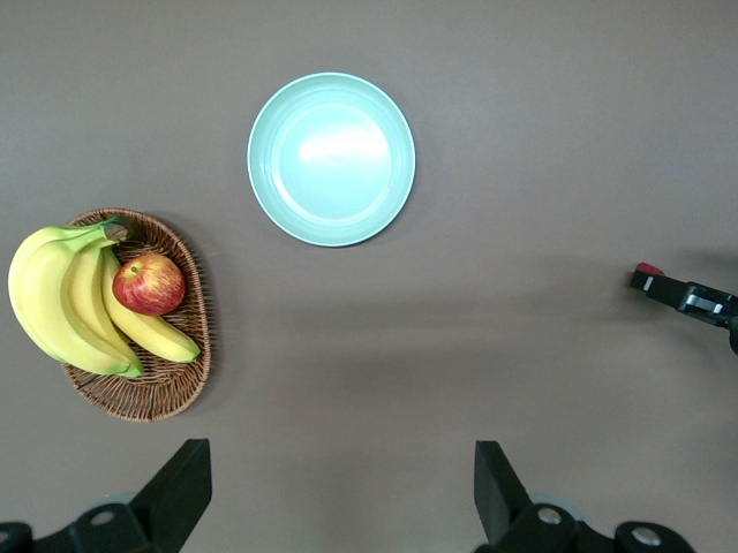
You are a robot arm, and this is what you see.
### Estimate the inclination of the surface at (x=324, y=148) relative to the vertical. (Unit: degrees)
89

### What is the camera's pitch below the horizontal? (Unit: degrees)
80

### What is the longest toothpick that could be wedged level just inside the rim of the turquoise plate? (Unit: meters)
0.19

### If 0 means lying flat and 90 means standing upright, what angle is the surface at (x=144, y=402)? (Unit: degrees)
28

